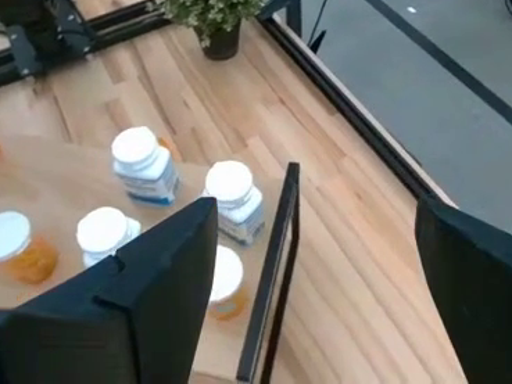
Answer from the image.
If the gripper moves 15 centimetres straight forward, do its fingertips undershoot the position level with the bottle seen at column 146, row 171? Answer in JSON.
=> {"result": true}
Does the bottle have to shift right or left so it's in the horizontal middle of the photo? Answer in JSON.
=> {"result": "right"}
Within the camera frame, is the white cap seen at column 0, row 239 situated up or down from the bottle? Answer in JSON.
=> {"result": "down"}
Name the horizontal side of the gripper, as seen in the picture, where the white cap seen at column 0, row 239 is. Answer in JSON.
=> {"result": "left"}
